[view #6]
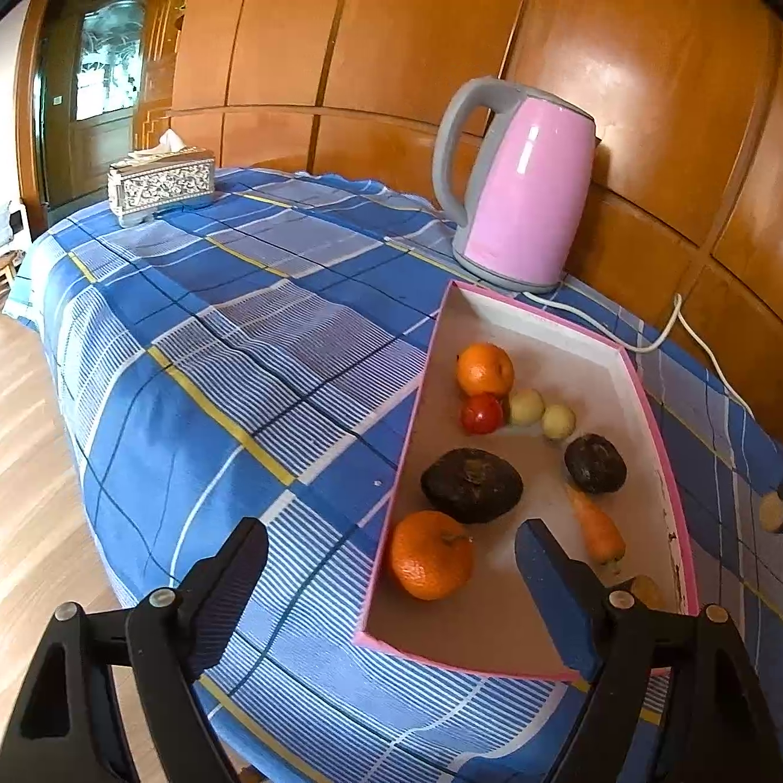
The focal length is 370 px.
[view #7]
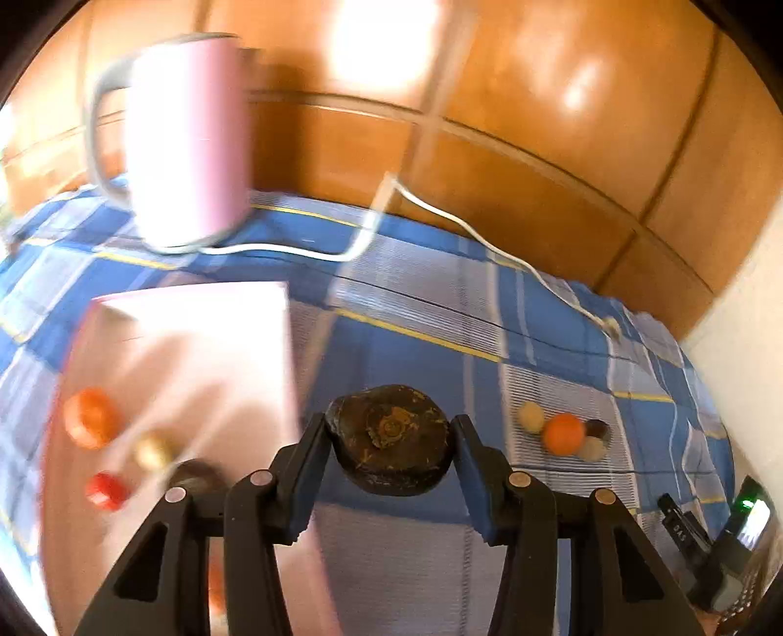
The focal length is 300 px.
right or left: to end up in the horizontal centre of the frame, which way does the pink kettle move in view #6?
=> Left.
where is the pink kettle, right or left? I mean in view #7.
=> Left.
